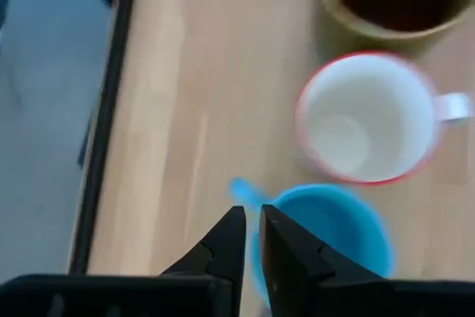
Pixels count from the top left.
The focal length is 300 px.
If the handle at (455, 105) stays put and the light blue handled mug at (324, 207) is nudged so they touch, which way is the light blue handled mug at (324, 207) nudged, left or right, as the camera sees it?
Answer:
right
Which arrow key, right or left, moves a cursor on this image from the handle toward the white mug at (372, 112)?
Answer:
left
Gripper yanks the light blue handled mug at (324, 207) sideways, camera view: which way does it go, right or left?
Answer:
left
